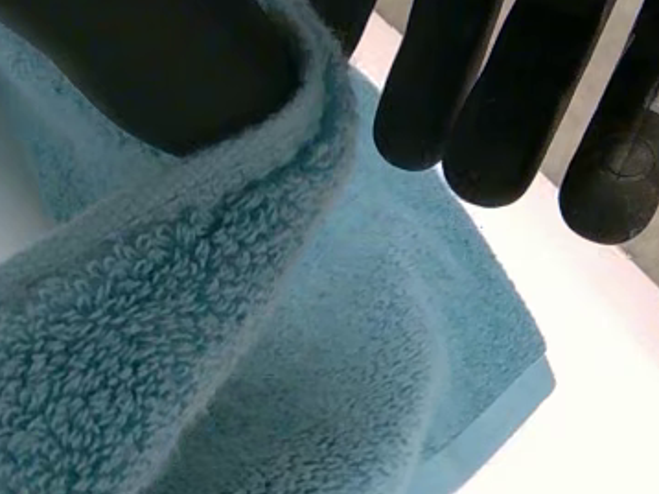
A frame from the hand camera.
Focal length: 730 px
What depth would a depth sensor at the camera report for point x=606, y=312? [centimeters] Round it. Tell me briefly.

About 51 cm.

Which one is closer to the lens, point x=641, y=382 or point x=601, y=70, in this image? Answer in a sentence.

Point x=641, y=382 is closer.

distance from camera to point x=380, y=4? [centimeters] Round it. Answer in a sentence.

I'd say 69 cm.

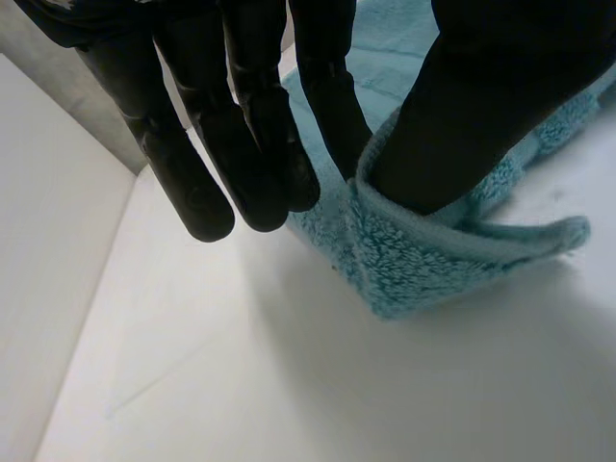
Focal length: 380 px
What depth would a depth sensor at the camera report for point x=79, y=128? [centimeters] Round it. Tell me briefly.

About 59 cm.

Which one is closer to the lens, point x=54, y=329 or point x=401, y=398, in this image? Answer in a sentence.

Point x=401, y=398 is closer.

distance from camera to point x=19, y=389? [centimeters] Round it. Answer in a sentence.

I'd say 25 cm.

